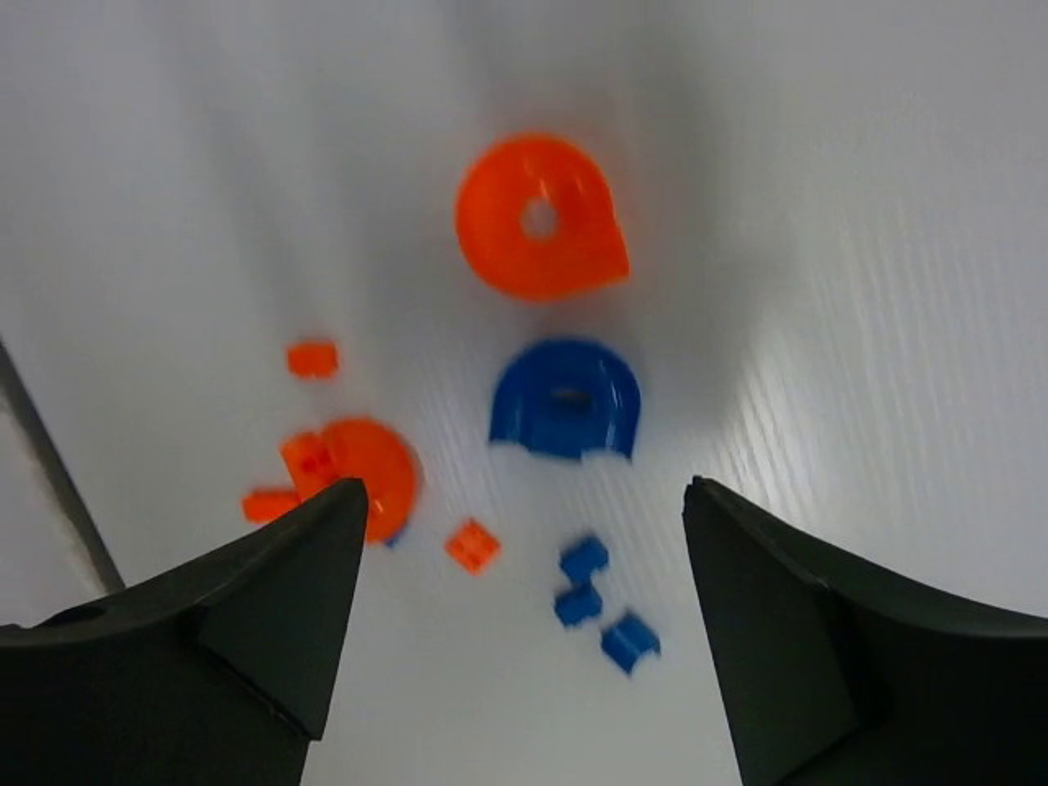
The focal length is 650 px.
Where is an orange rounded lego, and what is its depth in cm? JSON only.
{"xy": [541, 236], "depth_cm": 20.3}
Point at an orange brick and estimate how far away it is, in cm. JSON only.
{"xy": [470, 547], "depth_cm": 24.1}
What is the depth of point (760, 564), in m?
0.100
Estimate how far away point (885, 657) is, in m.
0.066
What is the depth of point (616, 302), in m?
0.210
